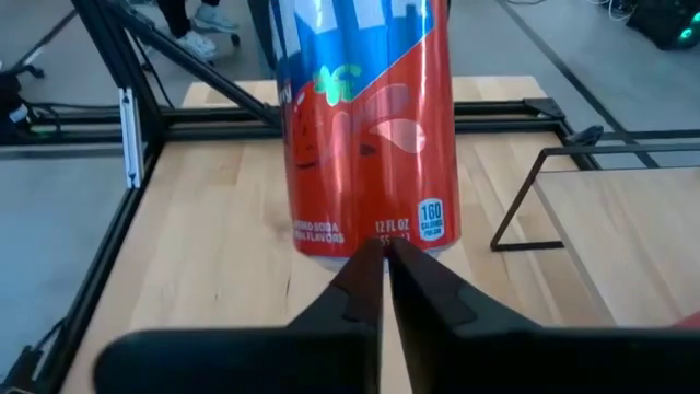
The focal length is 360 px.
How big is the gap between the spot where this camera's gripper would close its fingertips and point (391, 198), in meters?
0.024

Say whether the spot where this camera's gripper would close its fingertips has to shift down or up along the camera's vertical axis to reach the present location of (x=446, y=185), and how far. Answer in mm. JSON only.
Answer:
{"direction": "up", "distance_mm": 23}

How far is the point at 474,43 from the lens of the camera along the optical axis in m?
2.539

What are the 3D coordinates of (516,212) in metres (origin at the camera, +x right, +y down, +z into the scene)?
(0.252, 0.023, 0.535)

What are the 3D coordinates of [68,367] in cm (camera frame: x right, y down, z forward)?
(-30.5, 18.4, 38.2)

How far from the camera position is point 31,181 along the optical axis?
1642 millimetres

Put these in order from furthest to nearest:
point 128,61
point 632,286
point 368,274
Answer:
1. point 128,61
2. point 632,286
3. point 368,274

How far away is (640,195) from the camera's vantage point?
0.364 meters

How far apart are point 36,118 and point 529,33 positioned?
3002 mm

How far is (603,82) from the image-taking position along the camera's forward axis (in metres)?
2.210

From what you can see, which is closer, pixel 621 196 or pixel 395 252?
pixel 395 252

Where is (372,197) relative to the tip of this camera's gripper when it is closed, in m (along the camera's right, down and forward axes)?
(-0.003, -0.018, 0.016)

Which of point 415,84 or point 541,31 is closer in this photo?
point 415,84

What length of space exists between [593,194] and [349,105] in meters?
0.351

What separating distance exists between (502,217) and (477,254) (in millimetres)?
85

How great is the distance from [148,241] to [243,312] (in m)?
0.182

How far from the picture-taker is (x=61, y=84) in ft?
7.306

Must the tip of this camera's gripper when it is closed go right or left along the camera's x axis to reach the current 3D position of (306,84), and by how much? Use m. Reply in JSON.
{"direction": "left", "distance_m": 0.026}

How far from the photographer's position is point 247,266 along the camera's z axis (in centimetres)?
46.6

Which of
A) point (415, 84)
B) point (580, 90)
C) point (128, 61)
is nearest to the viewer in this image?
point (415, 84)

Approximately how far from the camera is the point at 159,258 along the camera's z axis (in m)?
0.472

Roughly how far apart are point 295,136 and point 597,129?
670mm

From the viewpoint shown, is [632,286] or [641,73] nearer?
[632,286]

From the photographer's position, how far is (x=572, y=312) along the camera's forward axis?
0.433m

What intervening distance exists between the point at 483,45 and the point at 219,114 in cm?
240.3

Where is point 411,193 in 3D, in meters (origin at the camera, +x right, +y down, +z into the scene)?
(0.022, -0.002, 0.126)

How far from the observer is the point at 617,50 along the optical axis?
97.95 inches
